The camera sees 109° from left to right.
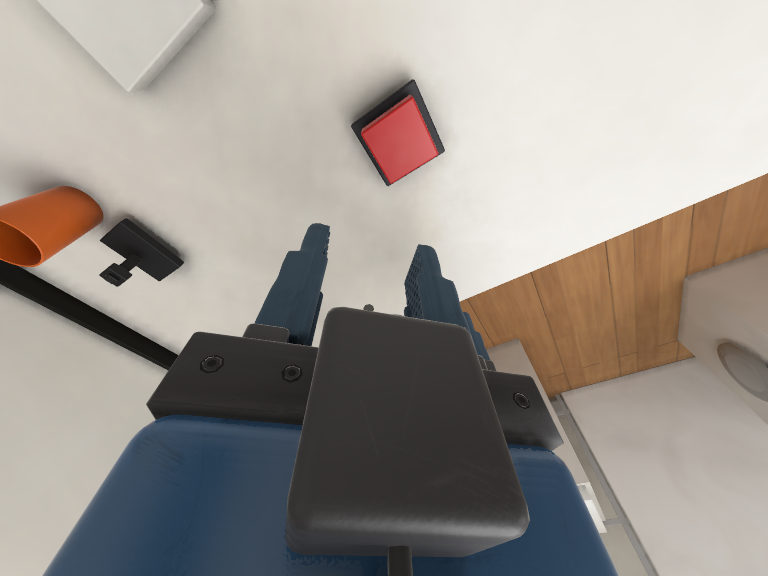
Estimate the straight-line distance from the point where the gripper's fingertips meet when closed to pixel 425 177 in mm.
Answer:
216

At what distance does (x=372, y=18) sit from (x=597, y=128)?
0.840 feet

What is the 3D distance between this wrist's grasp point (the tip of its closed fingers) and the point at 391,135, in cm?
16.3

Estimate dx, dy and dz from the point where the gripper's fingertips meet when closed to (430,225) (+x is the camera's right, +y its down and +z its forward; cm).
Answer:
(7.0, -6.6, 21.4)

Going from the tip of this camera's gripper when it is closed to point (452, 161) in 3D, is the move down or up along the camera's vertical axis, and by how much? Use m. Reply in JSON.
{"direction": "up", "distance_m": 0.128}

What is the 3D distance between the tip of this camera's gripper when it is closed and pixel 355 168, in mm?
207

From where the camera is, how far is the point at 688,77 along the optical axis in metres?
0.27

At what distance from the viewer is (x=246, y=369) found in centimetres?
6.4

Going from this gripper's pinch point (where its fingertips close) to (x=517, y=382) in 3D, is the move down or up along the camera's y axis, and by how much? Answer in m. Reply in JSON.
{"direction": "down", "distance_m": 0.046}

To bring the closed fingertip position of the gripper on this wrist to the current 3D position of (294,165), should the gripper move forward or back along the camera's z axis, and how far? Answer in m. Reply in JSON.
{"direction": "forward", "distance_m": 0.163}

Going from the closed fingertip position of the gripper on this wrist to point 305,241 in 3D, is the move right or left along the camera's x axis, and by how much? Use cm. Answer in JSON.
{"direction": "left", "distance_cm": 2.8}

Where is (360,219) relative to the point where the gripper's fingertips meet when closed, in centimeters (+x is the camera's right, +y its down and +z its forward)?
(-2.3, -7.2, 20.7)

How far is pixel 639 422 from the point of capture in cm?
206.7

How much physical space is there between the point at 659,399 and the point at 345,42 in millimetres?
2998

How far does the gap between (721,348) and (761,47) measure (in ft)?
7.01

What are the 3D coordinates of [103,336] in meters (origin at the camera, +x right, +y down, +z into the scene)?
(-0.466, 0.080, 0.460)

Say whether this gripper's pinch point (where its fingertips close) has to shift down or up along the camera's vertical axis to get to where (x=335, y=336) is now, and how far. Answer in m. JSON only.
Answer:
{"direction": "down", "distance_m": 0.027}

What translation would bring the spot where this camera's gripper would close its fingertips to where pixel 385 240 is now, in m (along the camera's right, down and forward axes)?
(0.010, -0.048, 0.228)

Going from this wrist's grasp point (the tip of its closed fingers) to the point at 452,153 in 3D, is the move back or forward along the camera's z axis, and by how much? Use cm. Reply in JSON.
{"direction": "forward", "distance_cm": 15.7}

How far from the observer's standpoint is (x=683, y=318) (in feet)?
6.03
